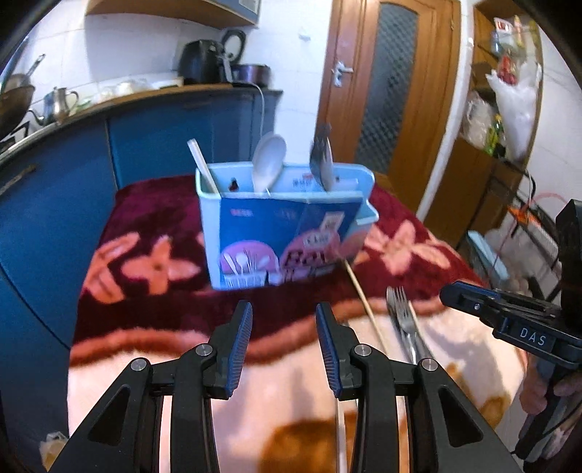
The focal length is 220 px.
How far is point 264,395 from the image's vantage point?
15.0cm

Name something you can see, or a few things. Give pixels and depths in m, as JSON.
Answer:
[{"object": "spoon", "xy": [268, 162], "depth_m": 0.200}, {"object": "blue holder", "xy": [287, 233], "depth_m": 0.188}]

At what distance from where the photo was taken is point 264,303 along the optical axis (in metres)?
0.220

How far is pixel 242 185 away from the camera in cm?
21.8

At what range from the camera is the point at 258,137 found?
1.220m

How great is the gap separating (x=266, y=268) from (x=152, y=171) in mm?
566

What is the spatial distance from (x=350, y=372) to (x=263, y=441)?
118mm

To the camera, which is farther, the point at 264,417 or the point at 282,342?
the point at 282,342

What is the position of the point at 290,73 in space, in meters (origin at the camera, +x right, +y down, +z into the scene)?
(0.032, -1.155, 1.151)

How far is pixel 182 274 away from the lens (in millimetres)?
248

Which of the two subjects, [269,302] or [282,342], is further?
[269,302]

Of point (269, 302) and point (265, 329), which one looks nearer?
point (265, 329)

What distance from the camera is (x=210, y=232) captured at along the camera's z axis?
0.587 feet

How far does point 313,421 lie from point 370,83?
5.111 ft

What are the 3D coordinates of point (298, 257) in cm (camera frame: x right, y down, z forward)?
(1.2, 0.9, 21.8)

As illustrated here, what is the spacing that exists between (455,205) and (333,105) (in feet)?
3.174

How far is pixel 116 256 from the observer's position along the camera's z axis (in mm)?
237

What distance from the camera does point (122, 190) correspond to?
38.6 centimetres
